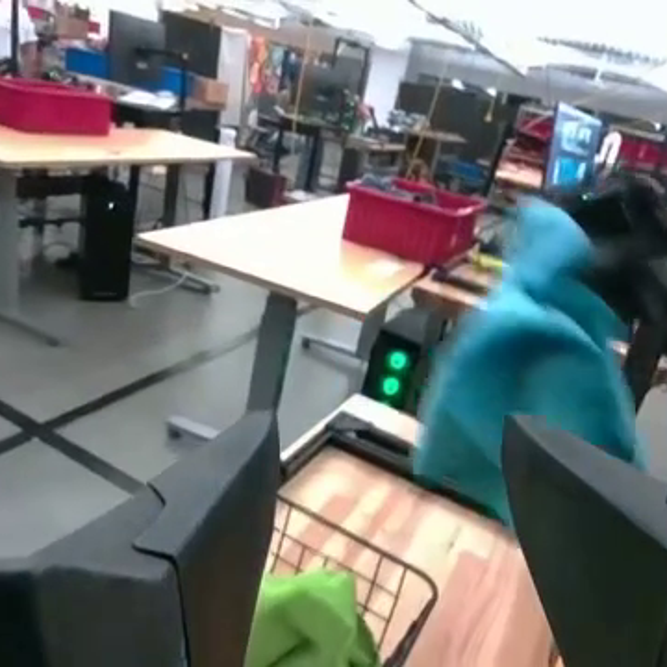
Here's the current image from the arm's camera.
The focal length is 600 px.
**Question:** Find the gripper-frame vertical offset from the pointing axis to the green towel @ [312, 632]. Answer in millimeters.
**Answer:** down 251

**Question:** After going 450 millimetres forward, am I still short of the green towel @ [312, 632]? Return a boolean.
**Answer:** false

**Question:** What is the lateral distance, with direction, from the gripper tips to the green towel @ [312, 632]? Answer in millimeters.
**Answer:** left 31

